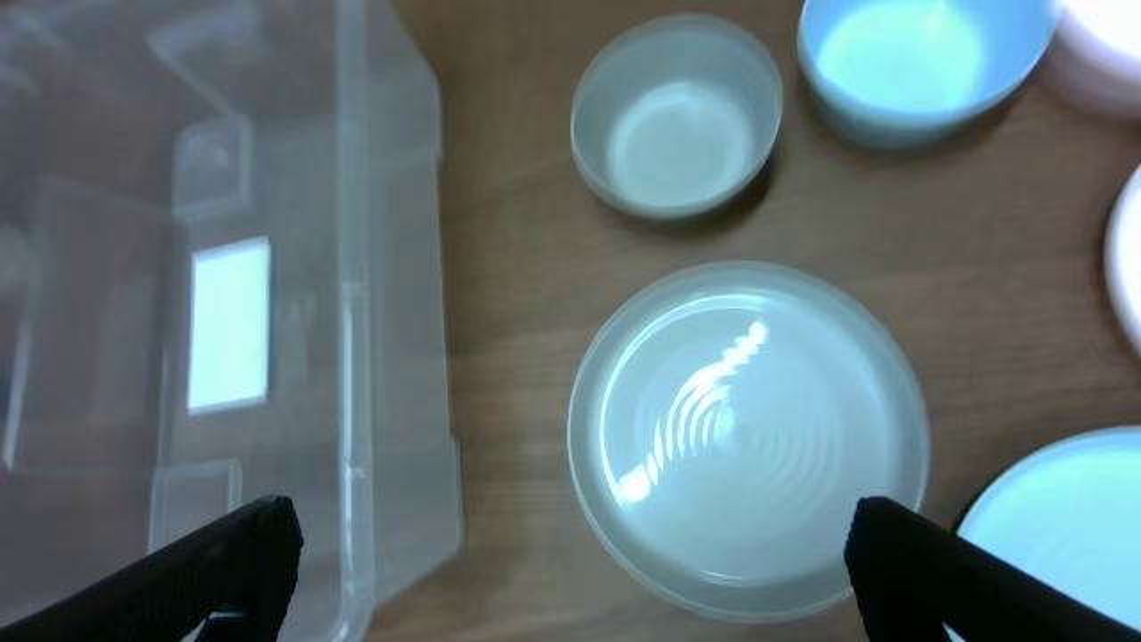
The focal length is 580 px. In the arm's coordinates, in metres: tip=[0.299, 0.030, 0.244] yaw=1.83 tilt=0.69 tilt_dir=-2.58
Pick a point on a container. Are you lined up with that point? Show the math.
Container: pixel (223, 375)
Spot straight below the gripper: (674, 475)
Gap right in the picture ~ -0.332 m
Gap up in the picture ~ 0.068 m
Picture right, in the arm's axes = (cos(yaw), sin(yaw)) = (cos(1.83), sin(1.83)) = (-0.256, 0.967)
Picture up, in the arm's axes = (-sin(yaw), cos(yaw)) = (-0.967, -0.256)
Move = gap right * picture right + gap up * picture up = -0.332 * (-0.256, 0.967) + 0.068 * (-0.967, -0.256) = (0.019, -0.338) m
New position = tip + move = (0.299, 0.030) + (0.019, -0.338) = (0.318, -0.308) m
Distance to move = sqrt(0.019**2 + (-0.338)**2) = 0.339 m
Lined up (within 0.02 m)? 0.339 >= 0.02, so no
